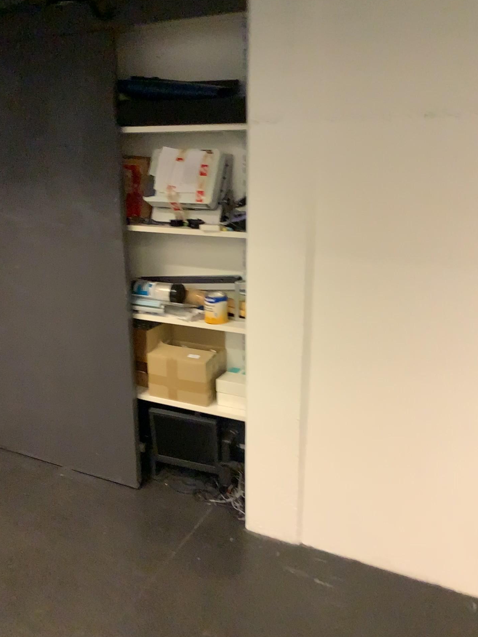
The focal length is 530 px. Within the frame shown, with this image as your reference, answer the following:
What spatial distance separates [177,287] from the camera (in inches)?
98.8

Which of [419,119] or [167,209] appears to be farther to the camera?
[167,209]

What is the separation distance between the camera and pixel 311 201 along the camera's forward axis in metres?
1.83

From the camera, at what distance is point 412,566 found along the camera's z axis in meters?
2.04

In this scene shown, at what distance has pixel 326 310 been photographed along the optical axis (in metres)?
1.92

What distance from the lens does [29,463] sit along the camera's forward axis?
2838 millimetres

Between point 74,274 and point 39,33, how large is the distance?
3.28ft

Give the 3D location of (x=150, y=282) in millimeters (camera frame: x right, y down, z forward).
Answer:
(-433, -176, 2600)

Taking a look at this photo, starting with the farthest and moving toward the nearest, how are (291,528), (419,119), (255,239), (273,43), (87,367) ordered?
(87,367) > (291,528) > (255,239) > (273,43) > (419,119)

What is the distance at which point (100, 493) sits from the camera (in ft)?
8.51

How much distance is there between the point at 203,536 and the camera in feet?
7.49

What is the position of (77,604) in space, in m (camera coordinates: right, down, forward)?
(-0.58, 1.03, 1.93)

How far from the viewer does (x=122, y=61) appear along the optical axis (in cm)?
237

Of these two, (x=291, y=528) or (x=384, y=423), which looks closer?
(x=384, y=423)

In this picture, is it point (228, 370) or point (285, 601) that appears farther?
point (228, 370)

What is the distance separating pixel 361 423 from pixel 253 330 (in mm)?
527

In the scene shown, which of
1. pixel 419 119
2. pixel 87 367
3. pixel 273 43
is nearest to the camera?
pixel 419 119

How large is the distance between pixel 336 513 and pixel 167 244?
55.1 inches

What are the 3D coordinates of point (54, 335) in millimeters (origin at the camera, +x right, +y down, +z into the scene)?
(-890, 81, 2577)

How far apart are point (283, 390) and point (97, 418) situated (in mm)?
1042

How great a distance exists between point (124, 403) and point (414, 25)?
1.88m

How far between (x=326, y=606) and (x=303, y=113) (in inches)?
67.6

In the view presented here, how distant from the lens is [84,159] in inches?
87.8
